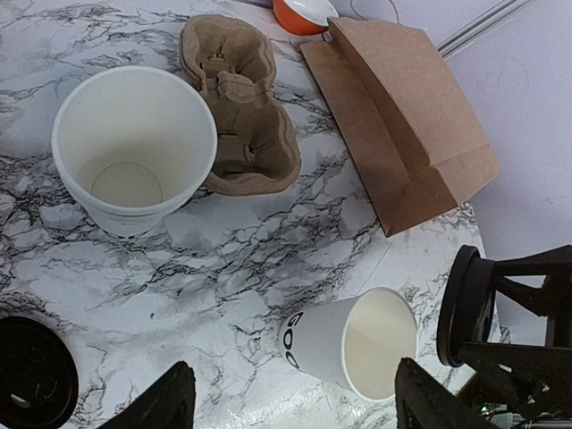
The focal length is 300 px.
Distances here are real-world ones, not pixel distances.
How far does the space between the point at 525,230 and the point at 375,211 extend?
0.450 metres

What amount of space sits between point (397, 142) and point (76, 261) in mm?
382

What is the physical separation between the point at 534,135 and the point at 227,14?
662 mm

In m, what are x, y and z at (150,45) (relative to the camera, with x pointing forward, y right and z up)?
(0.287, -0.165, 0.205)

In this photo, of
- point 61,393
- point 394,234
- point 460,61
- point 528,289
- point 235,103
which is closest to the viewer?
point 61,393

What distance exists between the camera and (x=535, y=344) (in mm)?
526

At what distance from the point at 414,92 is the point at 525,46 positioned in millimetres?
463

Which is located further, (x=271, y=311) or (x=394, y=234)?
(x=394, y=234)

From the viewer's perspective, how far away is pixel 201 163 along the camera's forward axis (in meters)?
0.158

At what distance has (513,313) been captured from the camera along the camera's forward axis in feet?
1.898

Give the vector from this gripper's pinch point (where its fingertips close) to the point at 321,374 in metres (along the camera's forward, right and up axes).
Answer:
(0.120, 0.022, -0.066)

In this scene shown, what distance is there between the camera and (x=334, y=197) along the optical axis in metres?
0.368

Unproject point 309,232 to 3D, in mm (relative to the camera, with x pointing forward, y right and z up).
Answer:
(334, 20, -14)

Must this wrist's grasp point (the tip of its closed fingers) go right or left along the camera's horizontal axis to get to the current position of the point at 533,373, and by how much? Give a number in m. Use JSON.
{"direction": "right", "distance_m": 0.132}

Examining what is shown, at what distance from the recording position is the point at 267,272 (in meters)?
0.294

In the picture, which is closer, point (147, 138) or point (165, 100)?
point (165, 100)

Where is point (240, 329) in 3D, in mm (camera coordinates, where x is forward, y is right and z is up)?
(262, -46, -100)

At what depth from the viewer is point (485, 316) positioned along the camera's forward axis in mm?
183

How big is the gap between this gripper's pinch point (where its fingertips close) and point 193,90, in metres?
0.154

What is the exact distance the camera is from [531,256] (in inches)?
6.86

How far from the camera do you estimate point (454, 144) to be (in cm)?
36.1

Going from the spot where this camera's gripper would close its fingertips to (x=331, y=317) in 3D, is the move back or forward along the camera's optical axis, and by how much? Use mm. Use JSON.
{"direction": "forward", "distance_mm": 118}

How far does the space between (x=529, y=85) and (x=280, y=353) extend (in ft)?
2.421

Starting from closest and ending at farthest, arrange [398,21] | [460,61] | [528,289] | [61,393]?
[61,393]
[528,289]
[398,21]
[460,61]

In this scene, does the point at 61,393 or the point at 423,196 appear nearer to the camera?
the point at 61,393

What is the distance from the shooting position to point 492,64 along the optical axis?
1.828ft

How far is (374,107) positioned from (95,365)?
17.14 inches
